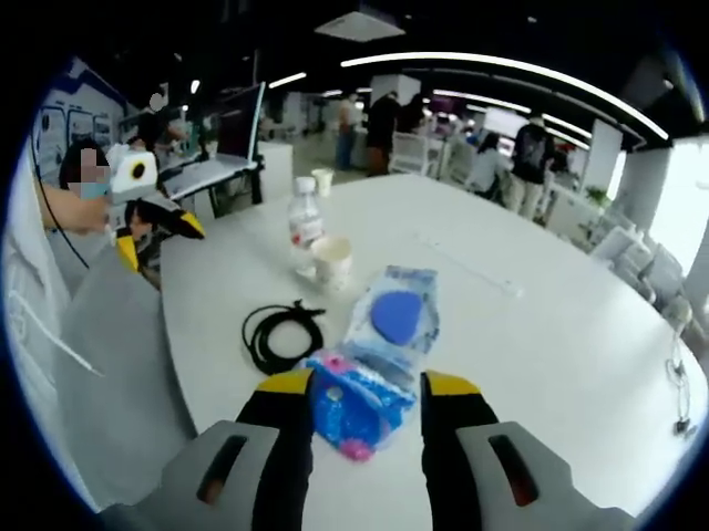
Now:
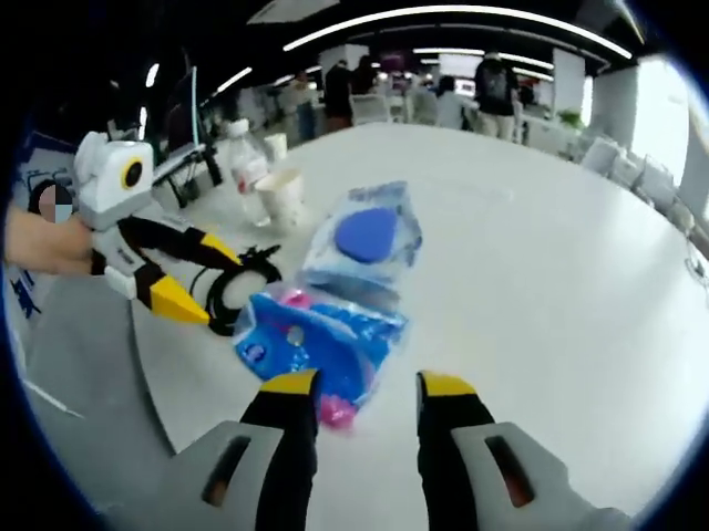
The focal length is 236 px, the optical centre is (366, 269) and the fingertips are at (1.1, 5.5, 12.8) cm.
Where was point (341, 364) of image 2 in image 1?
[365, 417]
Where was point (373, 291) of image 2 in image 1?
[395, 371]
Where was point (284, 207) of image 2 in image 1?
[333, 276]
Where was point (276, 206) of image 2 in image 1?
[327, 274]
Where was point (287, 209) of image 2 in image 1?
[335, 279]
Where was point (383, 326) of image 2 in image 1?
[399, 398]
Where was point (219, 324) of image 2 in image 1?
[266, 365]
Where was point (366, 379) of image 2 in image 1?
[382, 431]
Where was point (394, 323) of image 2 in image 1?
[407, 398]
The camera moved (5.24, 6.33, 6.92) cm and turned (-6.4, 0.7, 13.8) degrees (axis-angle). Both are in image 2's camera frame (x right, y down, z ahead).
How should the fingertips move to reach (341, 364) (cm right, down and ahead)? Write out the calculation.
In image 1: (365, 417)
Lens distortion: too large to triangulate
Depth ≈ 16.1 cm
Right of the camera ≈ -1.8 cm
Down from the camera ≈ 6.9 cm
From the fingertips = (right, down, depth) - fingertips = (-1.8, 6.9, 16.1) - (1.1, 5.5, 12.8) = (-2.9, 1.4, 3.3) cm
Between the fingers? no
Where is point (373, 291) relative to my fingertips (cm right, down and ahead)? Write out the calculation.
In image 1: (395, 371)
Lens distortion: too large to triangulate
Depth ≈ 21.5 cm
Right of the camera = (x - centre x) * depth / focal length = (373 - 366) * 21.5 / 236 = 0.6 cm
Down from the camera = (y - centre y) * depth / focal length = (291 - 269) * 21.5 / 236 = 2.0 cm
From the fingertips = (right, down, depth) - fingertips = (0.6, 2.0, 21.5) - (1.1, 5.5, 12.8) = (-0.5, -3.5, 8.7) cm
Between the fingers? no
